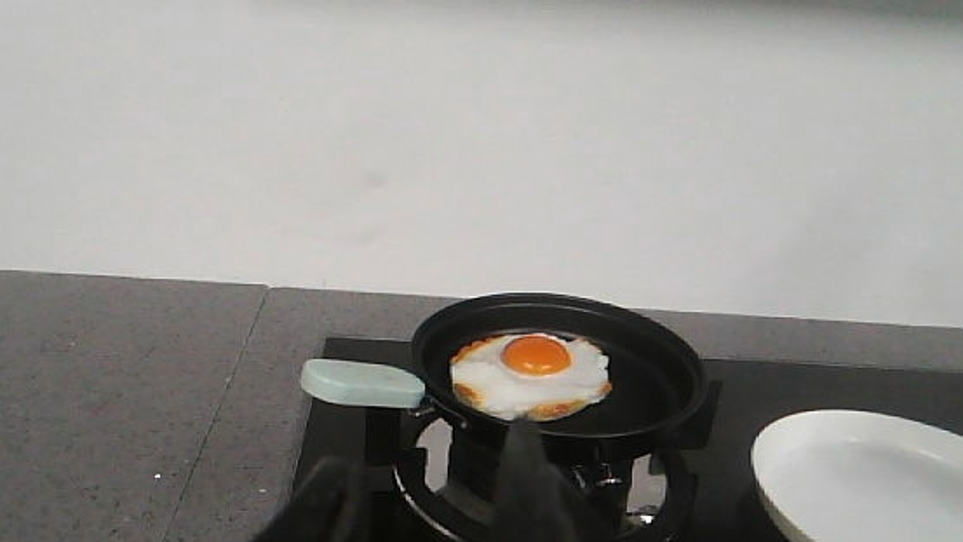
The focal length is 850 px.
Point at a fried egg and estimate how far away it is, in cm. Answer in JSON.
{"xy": [516, 375], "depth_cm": 49.3}
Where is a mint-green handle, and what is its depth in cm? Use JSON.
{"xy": [333, 380], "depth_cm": 38.6}
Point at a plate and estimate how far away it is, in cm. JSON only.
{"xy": [890, 501], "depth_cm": 52.8}
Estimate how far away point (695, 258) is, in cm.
77.2
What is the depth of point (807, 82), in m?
0.70
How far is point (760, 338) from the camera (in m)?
0.75
